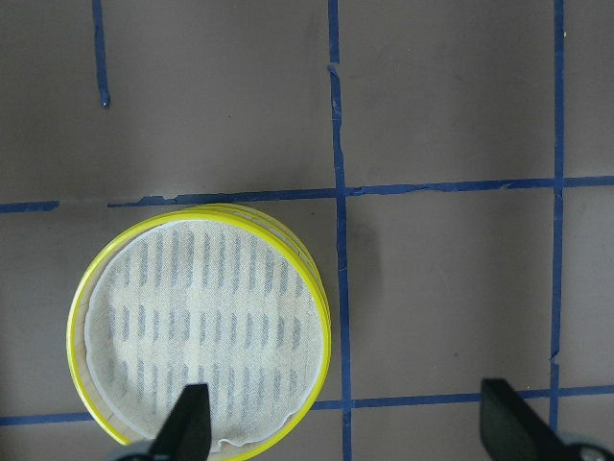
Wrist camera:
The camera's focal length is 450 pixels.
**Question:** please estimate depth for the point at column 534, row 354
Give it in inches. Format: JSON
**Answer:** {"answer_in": 19.8}

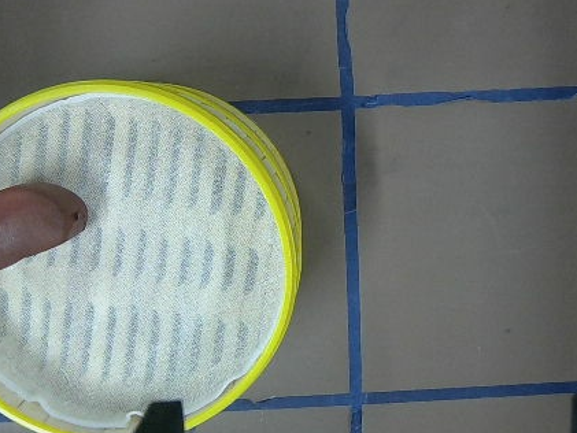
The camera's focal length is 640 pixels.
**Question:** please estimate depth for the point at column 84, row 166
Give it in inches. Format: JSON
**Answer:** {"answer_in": 16.1}

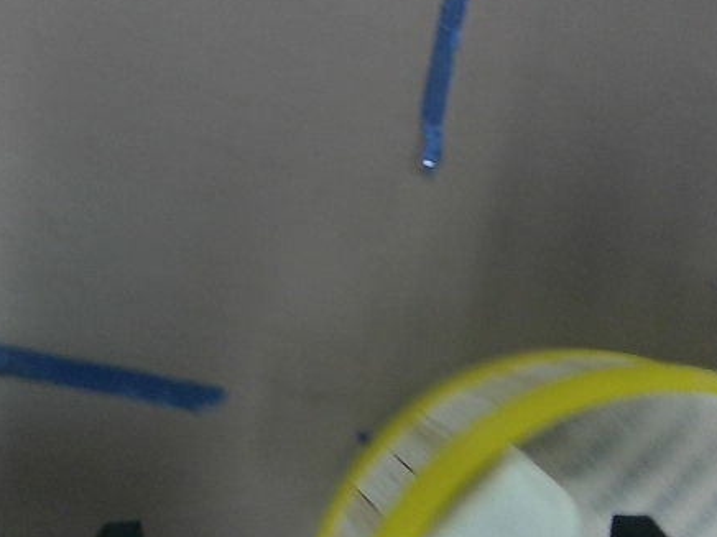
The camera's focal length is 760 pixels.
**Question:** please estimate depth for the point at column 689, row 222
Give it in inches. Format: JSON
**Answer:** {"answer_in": 12.6}

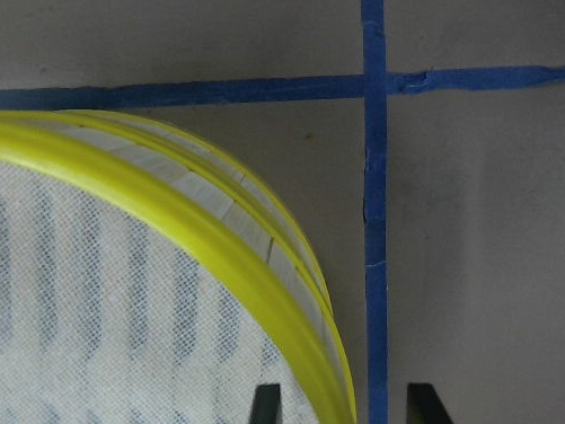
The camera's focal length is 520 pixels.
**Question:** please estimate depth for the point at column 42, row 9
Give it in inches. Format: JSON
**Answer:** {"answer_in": 9.1}

